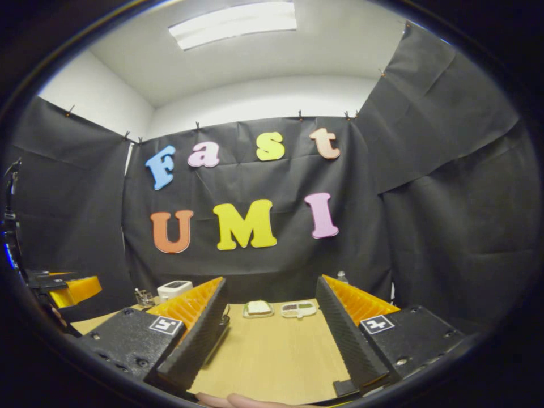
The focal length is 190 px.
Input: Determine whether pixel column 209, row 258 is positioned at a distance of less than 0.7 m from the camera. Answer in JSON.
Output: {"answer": false}
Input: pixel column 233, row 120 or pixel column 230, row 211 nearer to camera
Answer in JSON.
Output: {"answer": "pixel column 230, row 211"}
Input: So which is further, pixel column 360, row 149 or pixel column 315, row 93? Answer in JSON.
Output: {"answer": "pixel column 315, row 93"}
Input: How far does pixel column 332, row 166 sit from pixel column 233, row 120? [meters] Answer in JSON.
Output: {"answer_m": 0.88}
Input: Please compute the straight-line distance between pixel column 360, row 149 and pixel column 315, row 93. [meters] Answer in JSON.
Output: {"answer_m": 0.99}
